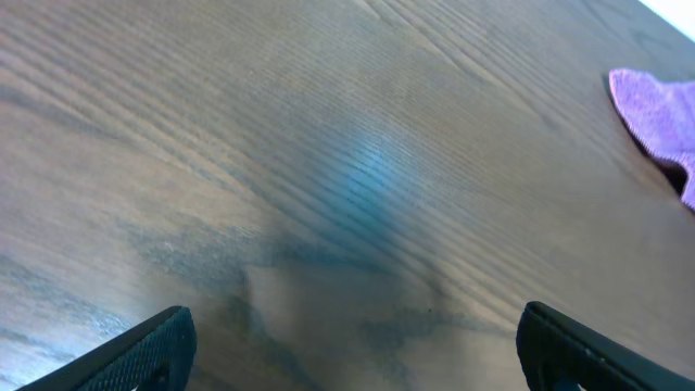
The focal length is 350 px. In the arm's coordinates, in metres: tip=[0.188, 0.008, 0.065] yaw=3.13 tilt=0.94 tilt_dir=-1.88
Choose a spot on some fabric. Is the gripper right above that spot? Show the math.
Fabric: pixel (655, 103)
Spot straight below the gripper: (284, 334)
Gap right in the picture ≈ 0.373 m
Gap up in the picture ≈ 0.236 m
Picture right, in the arm's axes = (cos(yaw), sin(yaw)) = (cos(3.13), sin(3.13)) = (-1.000, 0.012)
Picture up, in the arm's axes = (-sin(yaw), cos(yaw)) = (-0.012, -1.000)
Move = gap right × picture right + gap up × picture up = 0.373 × (-1.000, 0.012) + 0.236 × (-0.012, -1.000) = (-0.376, -0.232) m
Target = tip + move = (0.188, 0.008) + (-0.376, -0.232) = (-0.188, -0.224) m
Distance to move = √((-0.376)² + (-0.232)²) = 0.442 m
Lined up (within 0.02 m)? 0.442 ≥ 0.02, so no
